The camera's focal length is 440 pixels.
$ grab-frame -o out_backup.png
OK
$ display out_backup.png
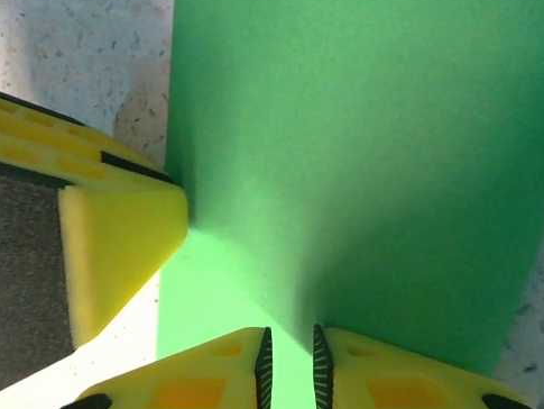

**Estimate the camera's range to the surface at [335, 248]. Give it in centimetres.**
9.3 cm from the camera.

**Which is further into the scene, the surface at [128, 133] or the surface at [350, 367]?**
The farther one is the surface at [128, 133].

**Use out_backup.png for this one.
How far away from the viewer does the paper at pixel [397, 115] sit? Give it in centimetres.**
The paper at pixel [397, 115] sits about 7.9 cm away.

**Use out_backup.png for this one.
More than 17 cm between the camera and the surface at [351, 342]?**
No.

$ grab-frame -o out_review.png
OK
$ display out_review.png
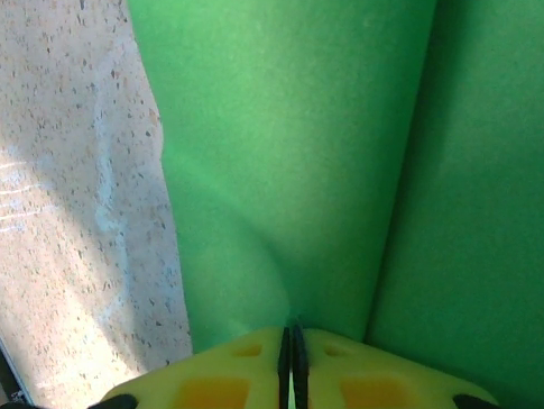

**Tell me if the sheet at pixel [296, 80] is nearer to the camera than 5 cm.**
No.

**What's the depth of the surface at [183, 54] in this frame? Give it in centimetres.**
The depth is 10.6 cm.

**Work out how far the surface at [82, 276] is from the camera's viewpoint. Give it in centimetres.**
Looks like 20.0 cm.

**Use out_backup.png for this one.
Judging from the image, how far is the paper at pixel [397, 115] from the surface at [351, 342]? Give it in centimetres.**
~4.3 cm

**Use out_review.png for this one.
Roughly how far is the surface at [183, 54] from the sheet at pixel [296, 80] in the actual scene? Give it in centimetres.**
Just about 3.8 cm.

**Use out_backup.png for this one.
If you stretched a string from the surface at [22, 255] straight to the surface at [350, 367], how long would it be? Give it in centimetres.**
Straight line: 6.1 cm.

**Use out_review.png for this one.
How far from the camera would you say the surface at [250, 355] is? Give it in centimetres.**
7.8 cm from the camera.

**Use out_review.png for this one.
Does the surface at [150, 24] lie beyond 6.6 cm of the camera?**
Yes.

